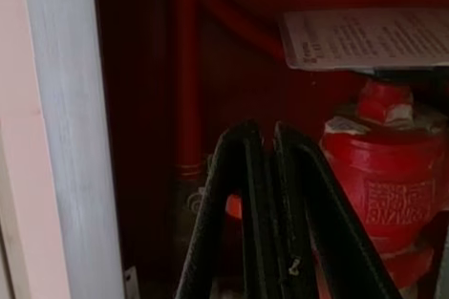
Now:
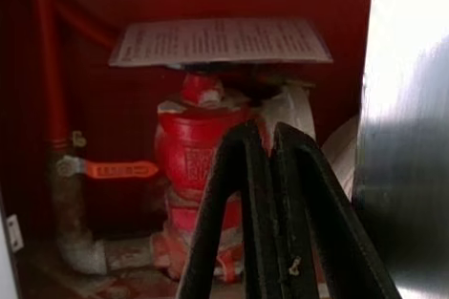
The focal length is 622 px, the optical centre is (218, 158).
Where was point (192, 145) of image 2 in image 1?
[376, 179]
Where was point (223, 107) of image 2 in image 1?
[418, 128]
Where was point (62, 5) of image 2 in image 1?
out of view
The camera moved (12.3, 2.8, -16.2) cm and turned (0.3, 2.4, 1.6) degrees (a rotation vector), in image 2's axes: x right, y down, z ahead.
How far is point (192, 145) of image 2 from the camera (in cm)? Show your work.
Same point in image 1: (376, 179)
Lens distortion: small
With the camera's turn undone = (376, 179) rotated by (-0.3, -2.4, -1.6) degrees = (349, 178)
Shift in x = 349 - 192 = 157 px
Pixels from centre = 349 - 218 = 131 px
Depth = (focal length * move right - pixels from centre * move ahead) / shift = (622 * 12.3 - 131 * (-16.2)) / 157 = (7650.6 - (-2122.2)) / 157 = 9772.8 / 157 = 62.2 cm
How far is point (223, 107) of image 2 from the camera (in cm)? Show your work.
Same point in image 1: (418, 128)
Lens distortion: small
With the camera's turn undone = (418, 128) rotated by (-0.3, -2.4, -1.6) degrees = (389, 126)
Shift in x = 389 - 223 = 166 px
Pixels from centre = 389 - 218 = 171 px
Depth = (focal length * move right - pixels from centre * move ahead) / shift = (622 * 12.3 - 171 * (-16.2)) / 166 = (7650.6 - (-2770.2)) / 166 = 10420.8 / 166 = 62.8 cm
